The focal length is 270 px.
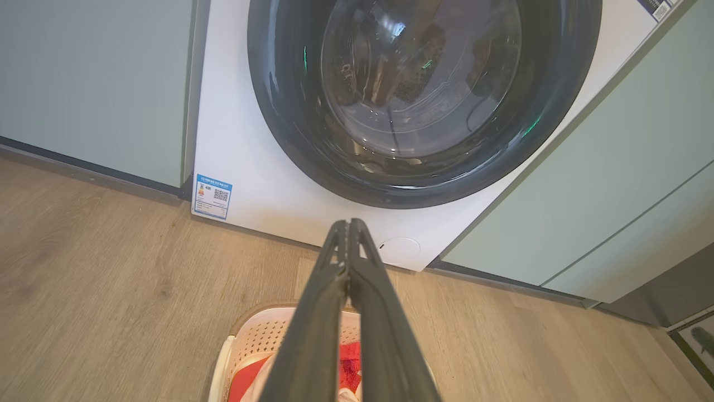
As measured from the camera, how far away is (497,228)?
0.683m

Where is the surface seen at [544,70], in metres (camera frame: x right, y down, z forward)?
(0.280, -0.184, 0.395)

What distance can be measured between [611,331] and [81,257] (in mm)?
1653

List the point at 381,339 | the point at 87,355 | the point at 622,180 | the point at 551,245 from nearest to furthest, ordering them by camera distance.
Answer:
the point at 381,339
the point at 87,355
the point at 622,180
the point at 551,245

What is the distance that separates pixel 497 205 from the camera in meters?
0.627

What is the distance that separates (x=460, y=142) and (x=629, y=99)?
0.326m

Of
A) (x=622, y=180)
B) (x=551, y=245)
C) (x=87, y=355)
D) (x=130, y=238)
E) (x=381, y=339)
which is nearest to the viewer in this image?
(x=381, y=339)

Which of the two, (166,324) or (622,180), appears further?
(622,180)

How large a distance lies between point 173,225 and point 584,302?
1433 millimetres

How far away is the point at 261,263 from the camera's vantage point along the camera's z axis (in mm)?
612

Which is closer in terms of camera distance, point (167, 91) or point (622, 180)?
point (167, 91)

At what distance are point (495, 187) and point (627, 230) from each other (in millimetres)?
518

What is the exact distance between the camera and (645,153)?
0.561 meters

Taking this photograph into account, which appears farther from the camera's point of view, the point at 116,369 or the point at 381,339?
the point at 116,369

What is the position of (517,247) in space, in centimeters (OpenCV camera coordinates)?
(44.5, 14.8, 74.3)

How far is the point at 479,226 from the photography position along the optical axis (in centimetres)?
67.5

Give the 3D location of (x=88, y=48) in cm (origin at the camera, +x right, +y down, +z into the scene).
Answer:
(-39.7, -21.6, 38.0)

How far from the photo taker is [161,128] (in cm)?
47.0

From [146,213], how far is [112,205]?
0.068 metres

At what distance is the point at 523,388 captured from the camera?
2.164ft

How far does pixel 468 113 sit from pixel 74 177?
2.704ft

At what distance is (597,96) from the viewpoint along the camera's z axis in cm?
46.4

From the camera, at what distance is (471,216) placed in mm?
629
